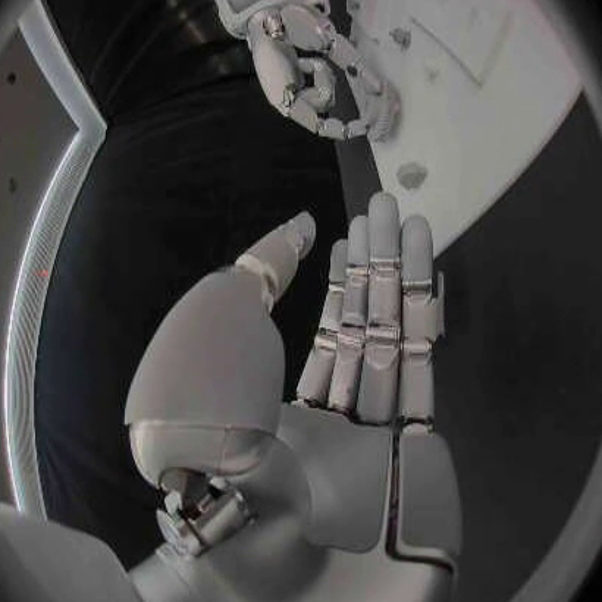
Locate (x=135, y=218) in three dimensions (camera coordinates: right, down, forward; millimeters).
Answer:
(-920, -367, 841)

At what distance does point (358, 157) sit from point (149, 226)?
1021 millimetres

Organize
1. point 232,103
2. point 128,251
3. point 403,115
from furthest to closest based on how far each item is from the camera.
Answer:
1. point 232,103
2. point 128,251
3. point 403,115

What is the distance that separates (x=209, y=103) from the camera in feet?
3.93

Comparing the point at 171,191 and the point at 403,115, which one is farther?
the point at 171,191

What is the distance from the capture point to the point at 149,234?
80.2cm

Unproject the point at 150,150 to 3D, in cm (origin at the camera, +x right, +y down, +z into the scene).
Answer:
(-109.1, -88.1, 103.6)

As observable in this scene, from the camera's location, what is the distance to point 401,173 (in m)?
0.15

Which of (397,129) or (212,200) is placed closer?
(397,129)

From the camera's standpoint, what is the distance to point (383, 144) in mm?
217

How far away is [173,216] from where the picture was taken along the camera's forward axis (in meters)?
0.83

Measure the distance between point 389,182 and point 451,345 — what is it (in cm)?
16.8

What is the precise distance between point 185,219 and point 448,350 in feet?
3.34

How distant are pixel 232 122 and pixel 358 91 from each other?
121.0cm

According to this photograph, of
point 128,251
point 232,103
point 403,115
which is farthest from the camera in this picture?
point 232,103

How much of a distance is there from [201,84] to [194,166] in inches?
43.90

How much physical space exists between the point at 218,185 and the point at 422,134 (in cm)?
98.3

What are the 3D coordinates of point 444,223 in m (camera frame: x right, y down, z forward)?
(0.121, -0.050, 0.139)

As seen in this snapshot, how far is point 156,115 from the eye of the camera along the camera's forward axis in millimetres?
1202

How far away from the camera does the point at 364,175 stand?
305mm

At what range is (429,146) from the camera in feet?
0.45

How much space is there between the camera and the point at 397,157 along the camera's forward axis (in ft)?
0.63

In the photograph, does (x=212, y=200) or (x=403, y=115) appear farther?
(x=212, y=200)
